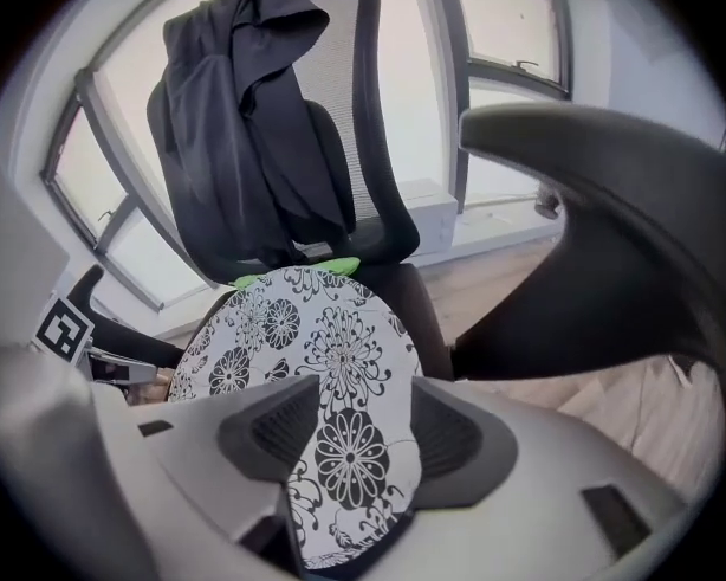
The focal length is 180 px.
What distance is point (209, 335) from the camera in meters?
0.264

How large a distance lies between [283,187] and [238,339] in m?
0.249

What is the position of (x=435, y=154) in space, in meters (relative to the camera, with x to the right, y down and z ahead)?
(0.354, -0.655, 0.707)

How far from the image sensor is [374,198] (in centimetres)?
23.4

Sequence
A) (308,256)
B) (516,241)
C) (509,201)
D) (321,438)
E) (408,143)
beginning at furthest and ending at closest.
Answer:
(509,201), (516,241), (408,143), (308,256), (321,438)

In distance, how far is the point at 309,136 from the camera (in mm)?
178

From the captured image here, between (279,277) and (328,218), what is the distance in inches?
5.02

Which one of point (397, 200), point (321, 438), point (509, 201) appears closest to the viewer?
point (321, 438)

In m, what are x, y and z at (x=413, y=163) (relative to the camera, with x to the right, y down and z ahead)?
(0.243, -0.606, 0.737)

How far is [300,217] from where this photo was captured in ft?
0.787

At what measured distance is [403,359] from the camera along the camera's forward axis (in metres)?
0.169

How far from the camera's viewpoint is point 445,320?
25.95 inches

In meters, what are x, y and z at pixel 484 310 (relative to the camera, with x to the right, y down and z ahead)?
(0.497, 0.083, 0.653)

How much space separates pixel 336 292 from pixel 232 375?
20.3 centimetres

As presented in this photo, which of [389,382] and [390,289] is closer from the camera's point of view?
[389,382]

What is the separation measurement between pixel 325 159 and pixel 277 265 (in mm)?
209

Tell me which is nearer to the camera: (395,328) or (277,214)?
(395,328)

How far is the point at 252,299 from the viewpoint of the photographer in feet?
0.931

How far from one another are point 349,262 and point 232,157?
9.43 inches

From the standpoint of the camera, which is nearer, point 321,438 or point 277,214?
point 321,438

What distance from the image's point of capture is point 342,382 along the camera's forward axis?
18.0 centimetres

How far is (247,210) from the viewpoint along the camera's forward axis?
0.780ft

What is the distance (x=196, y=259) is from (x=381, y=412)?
0.455 m
